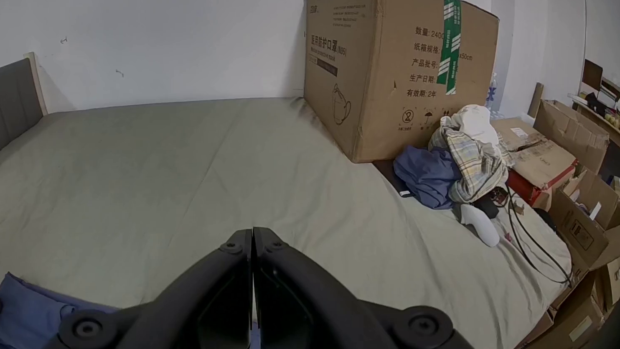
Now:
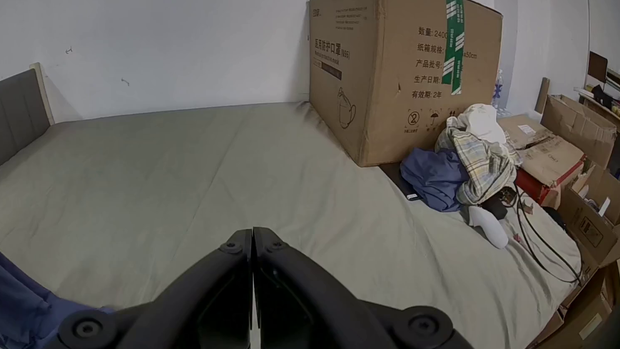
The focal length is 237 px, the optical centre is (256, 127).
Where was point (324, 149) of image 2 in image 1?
[318, 144]
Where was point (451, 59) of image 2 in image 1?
[447, 60]
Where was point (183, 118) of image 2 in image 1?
[177, 110]
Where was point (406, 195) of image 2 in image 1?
[399, 192]
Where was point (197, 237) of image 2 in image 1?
[191, 229]
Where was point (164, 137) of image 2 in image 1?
[158, 129]
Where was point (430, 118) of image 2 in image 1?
[424, 117]
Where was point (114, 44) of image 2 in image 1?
[109, 34]
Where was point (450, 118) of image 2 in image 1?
[443, 118]
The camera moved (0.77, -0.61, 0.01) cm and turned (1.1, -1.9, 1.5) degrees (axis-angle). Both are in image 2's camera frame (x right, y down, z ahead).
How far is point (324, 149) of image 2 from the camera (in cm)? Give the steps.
Same point in image 1: (318, 144)
Lens distortion: small
Corrected for the turn = (318, 144) rotated by (-1.1, 1.9, -1.5) degrees = (327, 147)
Disparity in x = 327 - 324 = 3 px, too small to triangulate
Estimated depth ≈ 71.7 cm
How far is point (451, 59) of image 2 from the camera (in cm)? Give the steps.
Same point in image 1: (447, 60)
Lens distortion: too large to triangulate
Estimated depth ≈ 49.3 cm
